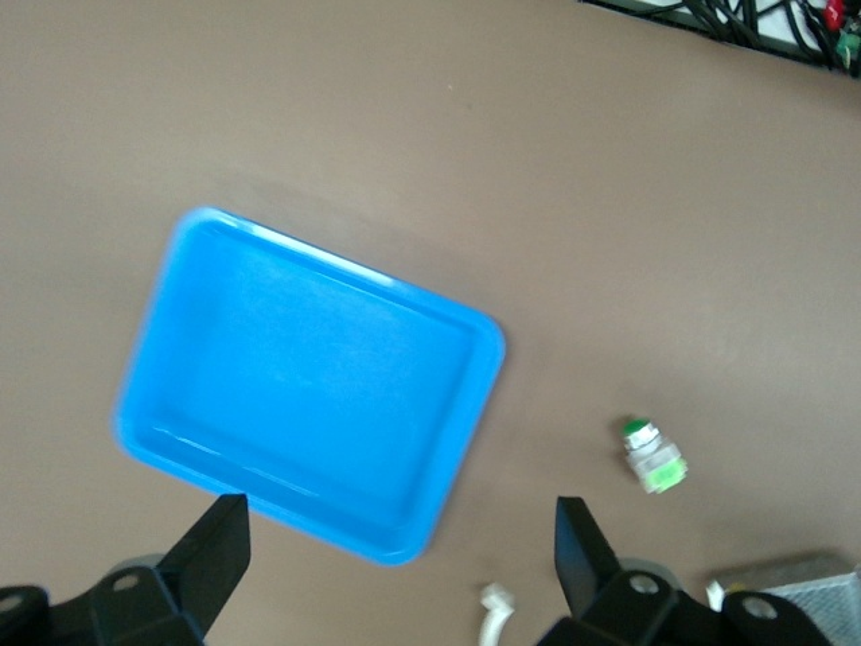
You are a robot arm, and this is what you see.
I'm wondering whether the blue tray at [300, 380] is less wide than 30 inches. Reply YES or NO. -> YES.
